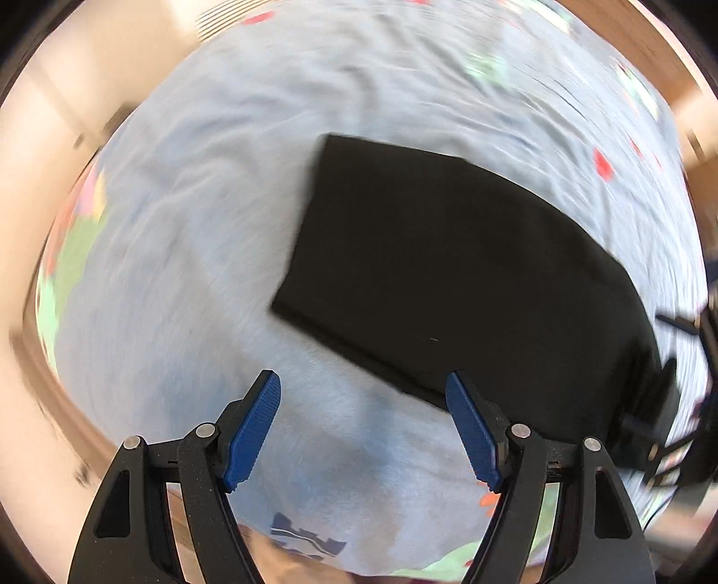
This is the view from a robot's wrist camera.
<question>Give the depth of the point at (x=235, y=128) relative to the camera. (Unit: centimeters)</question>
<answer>Approx. 20.4 centimeters.</answer>
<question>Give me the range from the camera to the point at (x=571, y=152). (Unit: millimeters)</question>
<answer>Approx. 209 millimeters.</answer>
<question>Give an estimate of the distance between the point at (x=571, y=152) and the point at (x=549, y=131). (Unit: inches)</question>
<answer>Approx. 1.4 inches.</answer>
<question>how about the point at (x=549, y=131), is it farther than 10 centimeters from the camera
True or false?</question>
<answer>True.</answer>
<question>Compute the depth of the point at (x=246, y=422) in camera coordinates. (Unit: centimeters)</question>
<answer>Approx. 7.8 centimeters.</answer>
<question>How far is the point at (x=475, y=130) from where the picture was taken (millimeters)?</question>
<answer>Approx. 200 millimeters.</answer>
